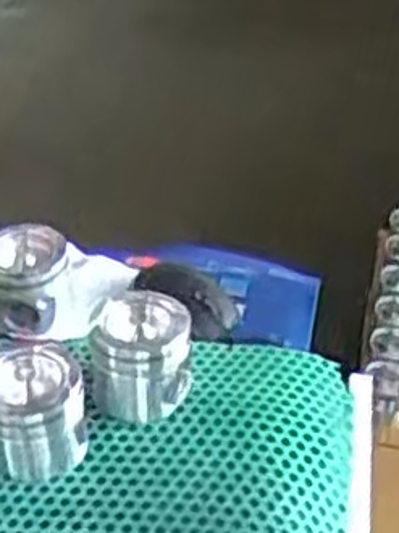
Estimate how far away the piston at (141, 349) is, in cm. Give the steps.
Endpoints: (140, 290), (140, 424)
Physical size ~ 10.7 cm
Size in pixels = 424 - 290 = 134 px
Focal length ~ 1000 px
Depth = focal length * physical size / size in pixels = 1000 * 10.7 / 134 = 79.9 cm
